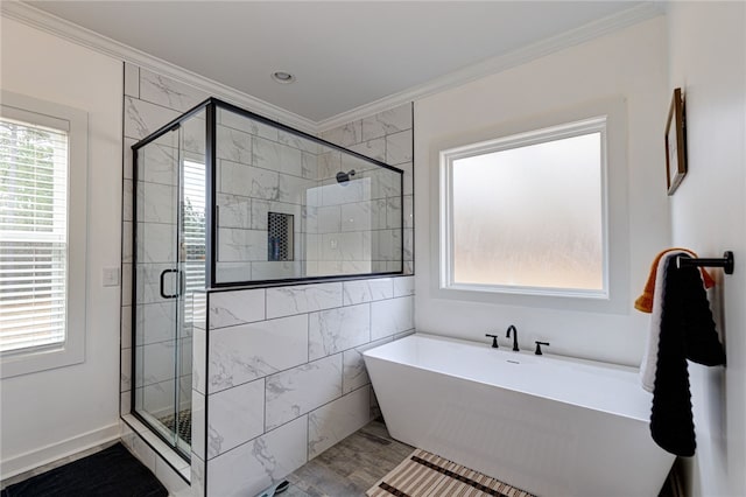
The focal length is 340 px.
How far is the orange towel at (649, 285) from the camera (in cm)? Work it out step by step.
Edge pixels: (633, 306), (711, 274)
True span ~ 28.5 cm
Apparent span = sqrt((711 - 633)**2 + (306 - 274)**2) = 84 px
Depth = focal length * true span / apparent span = 340 * 28.5 / 84 = 115.4 cm
